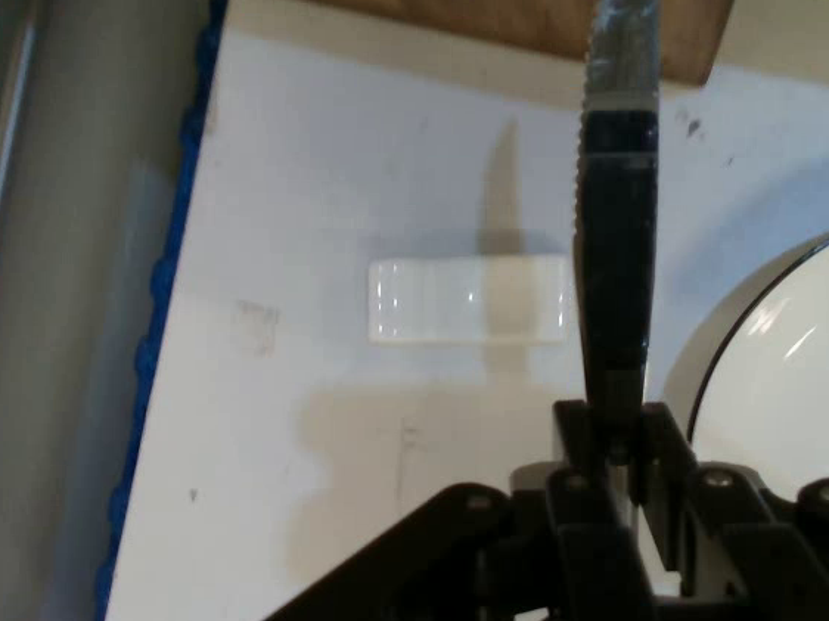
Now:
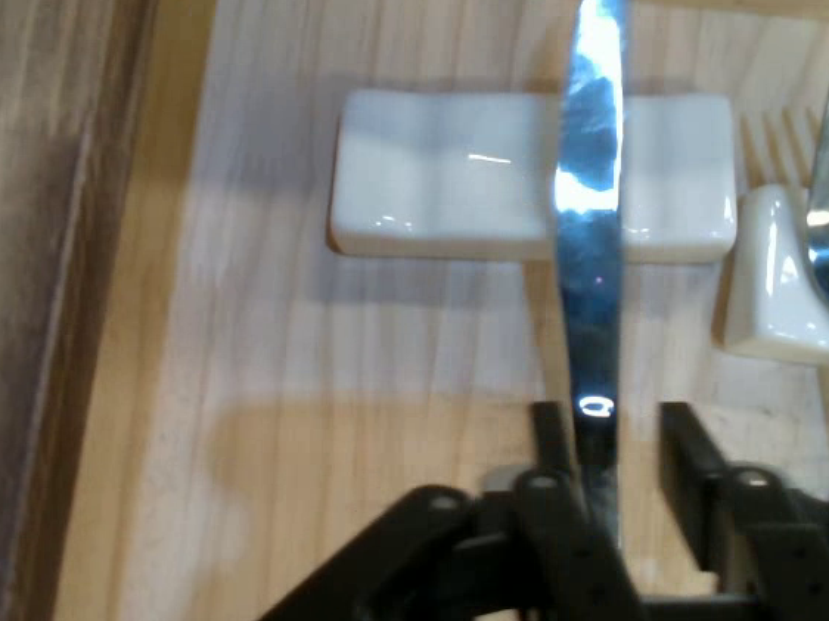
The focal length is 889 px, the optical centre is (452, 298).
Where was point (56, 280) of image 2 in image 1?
out of view
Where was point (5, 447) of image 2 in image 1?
out of view
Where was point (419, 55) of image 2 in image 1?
out of view
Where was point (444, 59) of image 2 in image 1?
out of view
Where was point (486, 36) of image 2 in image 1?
out of view
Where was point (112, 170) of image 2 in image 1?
out of view
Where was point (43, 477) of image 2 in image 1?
out of view
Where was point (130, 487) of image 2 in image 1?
out of view
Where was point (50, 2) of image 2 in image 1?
out of view
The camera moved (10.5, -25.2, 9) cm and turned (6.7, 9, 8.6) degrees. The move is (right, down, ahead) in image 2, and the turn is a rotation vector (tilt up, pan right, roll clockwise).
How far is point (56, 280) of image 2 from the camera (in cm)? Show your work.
In image 1: out of view, so can't triangulate
Depth ~ 14.4 cm
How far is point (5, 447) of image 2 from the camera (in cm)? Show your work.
In image 1: out of view, so can't triangulate
Depth ~ 14.0 cm
